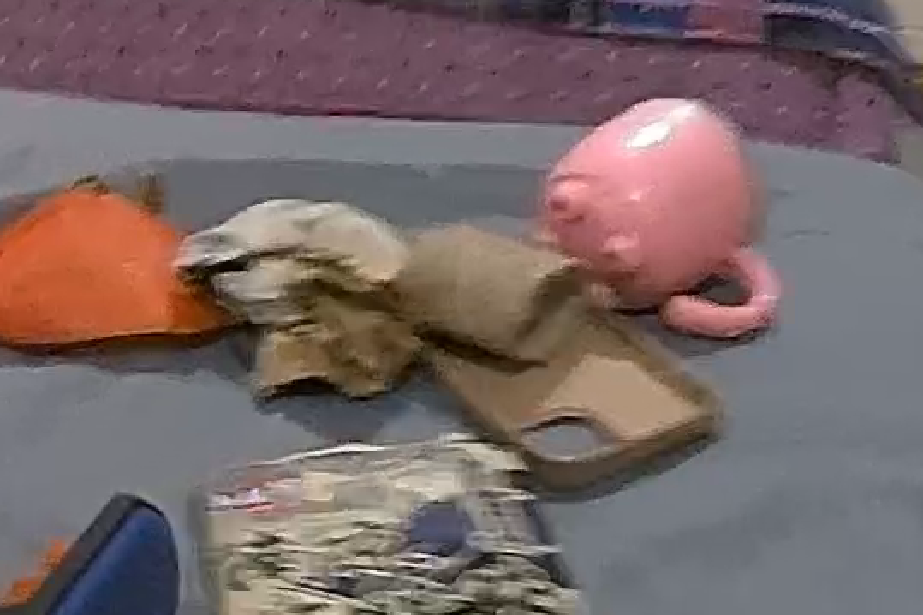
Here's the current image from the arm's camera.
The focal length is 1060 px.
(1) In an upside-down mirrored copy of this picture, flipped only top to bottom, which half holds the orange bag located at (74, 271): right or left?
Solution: left
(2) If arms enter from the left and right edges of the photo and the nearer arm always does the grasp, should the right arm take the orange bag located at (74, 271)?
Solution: no
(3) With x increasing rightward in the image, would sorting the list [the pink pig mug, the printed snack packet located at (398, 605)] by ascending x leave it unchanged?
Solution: no
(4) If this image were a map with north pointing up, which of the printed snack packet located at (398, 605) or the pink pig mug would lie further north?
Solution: the pink pig mug
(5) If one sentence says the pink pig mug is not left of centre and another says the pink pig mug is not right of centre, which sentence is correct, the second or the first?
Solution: the first
